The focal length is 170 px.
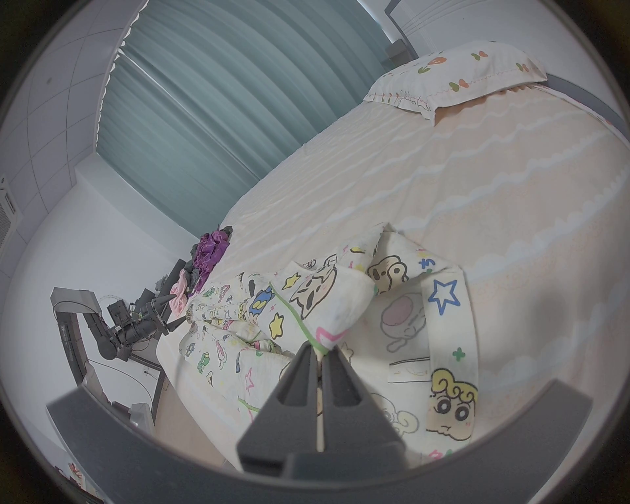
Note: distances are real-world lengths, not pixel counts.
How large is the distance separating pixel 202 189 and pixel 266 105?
1.211m

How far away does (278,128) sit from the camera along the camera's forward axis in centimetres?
123.6

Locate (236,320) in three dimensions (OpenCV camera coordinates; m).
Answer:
(-0.137, 0.119, 0.268)

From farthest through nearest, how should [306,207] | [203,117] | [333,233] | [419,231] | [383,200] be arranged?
[203,117] > [306,207] > [333,233] > [383,200] > [419,231]

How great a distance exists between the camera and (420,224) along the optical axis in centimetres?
15.8

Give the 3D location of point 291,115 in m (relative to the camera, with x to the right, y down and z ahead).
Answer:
(-0.189, -1.120, 1.157)

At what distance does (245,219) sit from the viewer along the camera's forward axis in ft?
2.413

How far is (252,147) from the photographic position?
1.366 metres

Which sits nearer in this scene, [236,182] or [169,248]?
[236,182]

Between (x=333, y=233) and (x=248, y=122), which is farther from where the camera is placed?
(x=248, y=122)

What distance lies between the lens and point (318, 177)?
44.0cm

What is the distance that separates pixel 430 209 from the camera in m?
0.158

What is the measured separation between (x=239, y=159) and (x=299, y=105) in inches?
30.23

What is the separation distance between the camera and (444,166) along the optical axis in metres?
0.172

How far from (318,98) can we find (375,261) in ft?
4.947

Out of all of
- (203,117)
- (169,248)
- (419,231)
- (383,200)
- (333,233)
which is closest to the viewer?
(419,231)

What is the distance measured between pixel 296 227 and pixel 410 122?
35.7 cm

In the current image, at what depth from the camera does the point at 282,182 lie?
27.37 inches

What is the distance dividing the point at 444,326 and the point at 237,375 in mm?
202

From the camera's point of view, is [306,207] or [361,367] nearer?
[361,367]

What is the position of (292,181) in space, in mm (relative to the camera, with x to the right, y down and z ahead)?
(-80, -257, 588)

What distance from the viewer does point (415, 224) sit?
0.533 feet

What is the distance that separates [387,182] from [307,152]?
2.298ft
